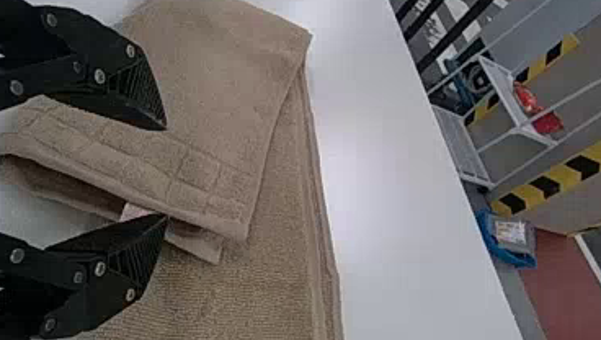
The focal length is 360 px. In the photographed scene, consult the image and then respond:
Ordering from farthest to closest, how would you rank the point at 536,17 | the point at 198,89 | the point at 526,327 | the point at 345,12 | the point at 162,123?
the point at 536,17
the point at 526,327
the point at 345,12
the point at 198,89
the point at 162,123

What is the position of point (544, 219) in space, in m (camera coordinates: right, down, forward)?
(1.483, 0.303, 2.179)

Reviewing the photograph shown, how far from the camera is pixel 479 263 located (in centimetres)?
39.5

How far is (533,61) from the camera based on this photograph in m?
2.110

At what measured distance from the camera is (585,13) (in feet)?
6.249

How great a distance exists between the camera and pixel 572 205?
2054mm

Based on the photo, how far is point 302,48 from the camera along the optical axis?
1.290 feet

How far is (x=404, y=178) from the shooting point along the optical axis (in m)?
0.412

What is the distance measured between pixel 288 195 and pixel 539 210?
2261mm

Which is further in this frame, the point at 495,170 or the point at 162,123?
the point at 495,170

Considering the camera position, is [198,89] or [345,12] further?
[345,12]

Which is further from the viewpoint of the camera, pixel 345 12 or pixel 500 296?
pixel 345 12

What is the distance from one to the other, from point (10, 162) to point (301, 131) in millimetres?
233

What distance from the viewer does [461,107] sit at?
2.558 meters

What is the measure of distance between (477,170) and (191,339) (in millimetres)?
2201

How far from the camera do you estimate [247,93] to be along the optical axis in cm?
33.8

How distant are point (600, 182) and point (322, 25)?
2.033m

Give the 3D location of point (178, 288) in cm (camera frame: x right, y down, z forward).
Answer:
(-7.8, 7.5, 22.3)

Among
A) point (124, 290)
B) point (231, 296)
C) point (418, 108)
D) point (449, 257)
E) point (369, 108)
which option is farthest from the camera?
point (418, 108)

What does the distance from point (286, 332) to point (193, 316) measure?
64 millimetres

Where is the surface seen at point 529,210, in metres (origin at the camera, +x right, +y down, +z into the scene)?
(1.323, 0.231, 2.068)

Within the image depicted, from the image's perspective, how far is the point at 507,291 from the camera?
5.865 ft

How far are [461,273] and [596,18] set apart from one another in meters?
2.196
